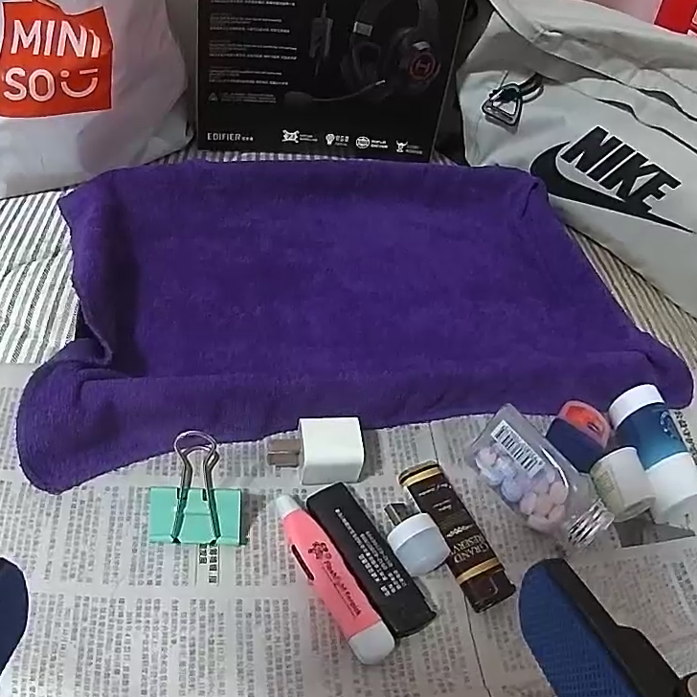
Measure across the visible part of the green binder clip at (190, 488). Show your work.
True size ≈ 4.0 cm
Opposite edges: (151, 488), (238, 488)
Size in the image = 238 - 151 = 87 px
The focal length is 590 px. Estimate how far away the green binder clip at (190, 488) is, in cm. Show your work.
Depth = focal length × true size / size in the image = 590 × 4.0 / 87 = 27.1 cm
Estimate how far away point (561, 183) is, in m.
0.420
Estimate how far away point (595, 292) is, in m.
0.352
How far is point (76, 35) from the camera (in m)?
0.321
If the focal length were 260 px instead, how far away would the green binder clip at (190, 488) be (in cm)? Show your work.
Depth = focal length × true size / size in the image = 260 × 4.0 / 87 = 12.0 cm
